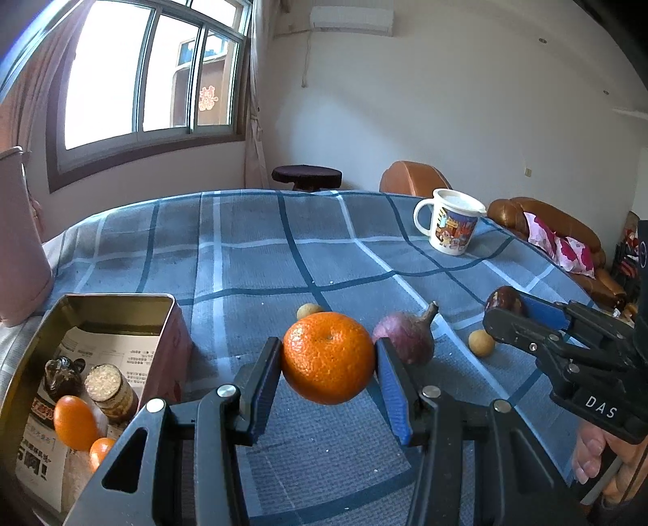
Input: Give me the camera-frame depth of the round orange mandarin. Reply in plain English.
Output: The z-distance from the camera to the round orange mandarin is 0.10 metres.
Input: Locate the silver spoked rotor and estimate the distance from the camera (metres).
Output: I'd need a view that shows the silver spoked rotor, and this one doesn't.
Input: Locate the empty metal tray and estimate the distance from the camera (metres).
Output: I don't see any empty metal tray in this image.
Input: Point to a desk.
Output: (251,259)
